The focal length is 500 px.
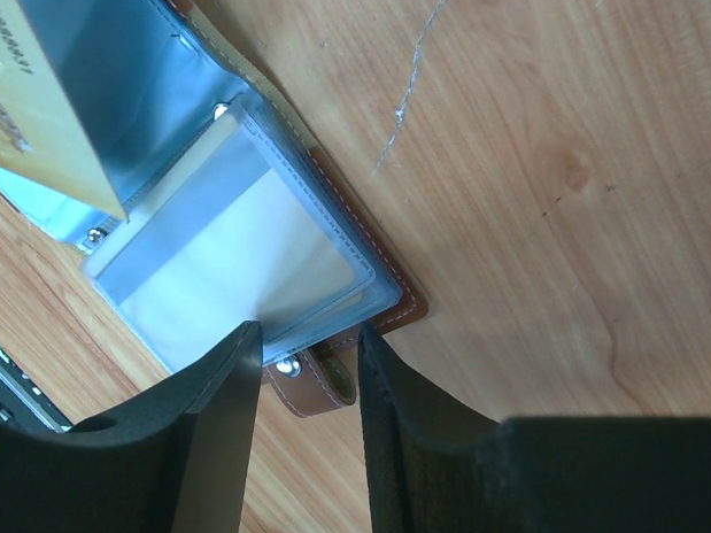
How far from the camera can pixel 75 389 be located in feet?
0.761

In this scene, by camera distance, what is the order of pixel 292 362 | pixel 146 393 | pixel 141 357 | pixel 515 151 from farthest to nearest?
pixel 141 357 → pixel 292 362 → pixel 515 151 → pixel 146 393

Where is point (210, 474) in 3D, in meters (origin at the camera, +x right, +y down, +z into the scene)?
(-0.024, 0.035, 0.082)

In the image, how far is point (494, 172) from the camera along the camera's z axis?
12.1 cm

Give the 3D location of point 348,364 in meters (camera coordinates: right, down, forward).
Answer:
(-0.003, 0.033, 0.165)

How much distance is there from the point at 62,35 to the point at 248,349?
92 mm

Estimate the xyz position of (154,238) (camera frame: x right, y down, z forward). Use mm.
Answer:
(-60, -8, 144)

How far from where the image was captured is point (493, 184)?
0.123 meters

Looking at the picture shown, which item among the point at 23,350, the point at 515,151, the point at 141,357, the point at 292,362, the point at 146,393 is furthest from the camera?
the point at 23,350

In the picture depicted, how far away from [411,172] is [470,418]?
7.0 centimetres

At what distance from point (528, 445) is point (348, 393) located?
135 mm

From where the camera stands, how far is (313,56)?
0.120 metres

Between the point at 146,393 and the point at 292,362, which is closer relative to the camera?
the point at 146,393

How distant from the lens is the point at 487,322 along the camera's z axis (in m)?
0.143

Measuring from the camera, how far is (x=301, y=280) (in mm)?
137

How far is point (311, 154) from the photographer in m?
0.130

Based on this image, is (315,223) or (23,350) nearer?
(315,223)

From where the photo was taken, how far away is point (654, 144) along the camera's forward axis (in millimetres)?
109

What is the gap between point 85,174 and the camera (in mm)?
119

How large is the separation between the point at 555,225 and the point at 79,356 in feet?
0.668

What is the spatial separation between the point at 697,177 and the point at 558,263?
0.112 ft

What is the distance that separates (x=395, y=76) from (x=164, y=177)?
67mm

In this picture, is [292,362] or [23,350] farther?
[23,350]
